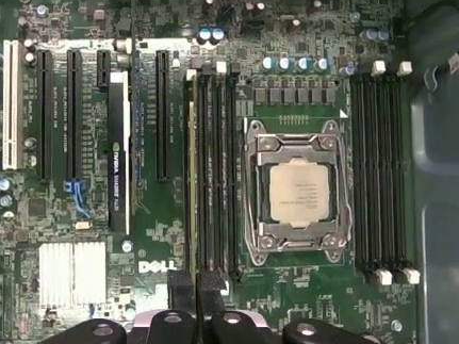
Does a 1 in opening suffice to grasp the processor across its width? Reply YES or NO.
NO
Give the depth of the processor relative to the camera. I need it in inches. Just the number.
11.7
